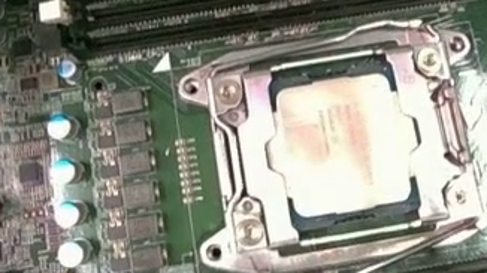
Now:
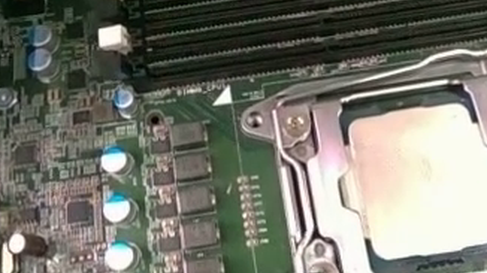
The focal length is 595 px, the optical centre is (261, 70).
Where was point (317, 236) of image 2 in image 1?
[245, 195]
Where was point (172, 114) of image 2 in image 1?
[114, 80]
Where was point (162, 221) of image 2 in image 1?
[106, 181]
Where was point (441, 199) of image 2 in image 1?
[358, 162]
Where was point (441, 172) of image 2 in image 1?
[359, 138]
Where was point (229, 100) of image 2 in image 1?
[168, 67]
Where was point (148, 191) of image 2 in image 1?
[93, 153]
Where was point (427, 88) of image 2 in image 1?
[353, 58]
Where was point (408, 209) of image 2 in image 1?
[327, 172]
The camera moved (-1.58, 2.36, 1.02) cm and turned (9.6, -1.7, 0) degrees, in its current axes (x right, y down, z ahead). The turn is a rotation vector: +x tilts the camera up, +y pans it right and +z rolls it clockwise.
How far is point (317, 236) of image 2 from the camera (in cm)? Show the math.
Same point in image 1: (245, 195)
Lens distortion: small
Corrected for the turn = (245, 195) rotated by (-9.6, 1.7, 0) degrees = (262, 304)
Disparity in y = 304 - 236 = 68 px
Pixels from centre = 304 - 70 = 234 px
Depth = (focal length × move down - pixels from centre × move ahead) / disparity = (595 × 2.36 - 234 × 1.02) / 68 = (1404.2 - 238.68) / 68 = 1165.52 / 68 = 17.1 cm
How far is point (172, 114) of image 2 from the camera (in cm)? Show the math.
Same point in image 1: (114, 80)
Lens distortion: small
Corrected for the turn = (114, 80) rotated by (-9.6, 1.7, 0) degrees = (130, 181)
Disparity in y = 181 - 114 = 67 px
Pixels from centre = 181 - 70 = 111 px
Depth = (focal length × move down - pixels from centre × move ahead) / disparity = (595 × 2.36 - 111 × 1.02) / 67 = (1404.2 - 113.22) / 67 = 1290.98 / 67 = 19.3 cm
